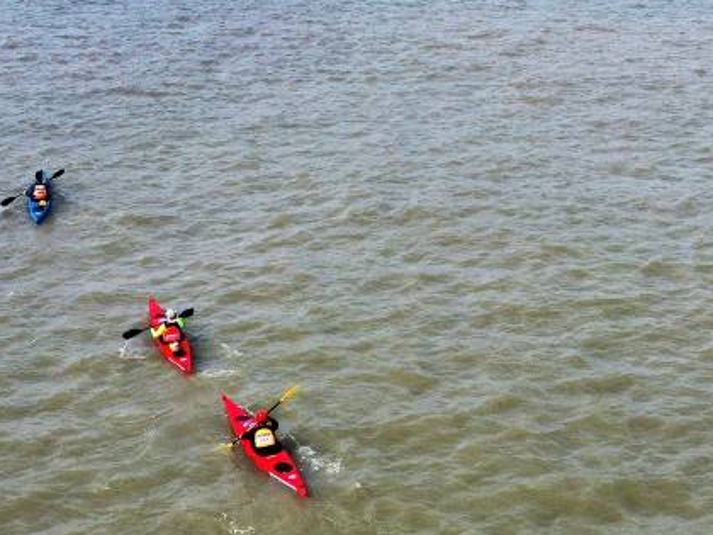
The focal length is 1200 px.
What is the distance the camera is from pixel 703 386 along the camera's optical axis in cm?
2028

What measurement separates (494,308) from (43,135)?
16.1 meters

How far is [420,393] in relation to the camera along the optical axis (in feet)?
68.7

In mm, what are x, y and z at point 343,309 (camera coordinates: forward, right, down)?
(24005, -223, 849)

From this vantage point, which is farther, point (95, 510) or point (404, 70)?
point (404, 70)

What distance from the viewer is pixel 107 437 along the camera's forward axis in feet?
67.1

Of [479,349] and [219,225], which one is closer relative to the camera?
[479,349]

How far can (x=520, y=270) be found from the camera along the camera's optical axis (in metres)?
24.9

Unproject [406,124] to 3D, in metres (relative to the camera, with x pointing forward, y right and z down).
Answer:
(33.69, 1.44, -3.98)

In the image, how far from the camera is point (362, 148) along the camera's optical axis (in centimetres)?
3218

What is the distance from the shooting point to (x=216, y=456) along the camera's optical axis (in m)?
19.7

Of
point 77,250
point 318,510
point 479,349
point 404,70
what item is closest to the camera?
point 318,510

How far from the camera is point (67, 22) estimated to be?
46044 millimetres

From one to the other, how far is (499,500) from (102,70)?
1029 inches

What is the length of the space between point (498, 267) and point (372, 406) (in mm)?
5772

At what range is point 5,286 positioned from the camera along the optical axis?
25850mm

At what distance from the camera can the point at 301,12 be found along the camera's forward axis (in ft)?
152

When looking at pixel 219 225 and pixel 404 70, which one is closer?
pixel 219 225

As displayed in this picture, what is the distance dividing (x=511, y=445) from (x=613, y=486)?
195 cm

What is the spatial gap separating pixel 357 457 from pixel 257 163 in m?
13.7

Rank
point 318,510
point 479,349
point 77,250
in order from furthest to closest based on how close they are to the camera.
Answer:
point 77,250
point 479,349
point 318,510

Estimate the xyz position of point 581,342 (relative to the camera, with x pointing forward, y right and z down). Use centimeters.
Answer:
(2207, 421, 140)

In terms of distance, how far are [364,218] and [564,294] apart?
5.98m
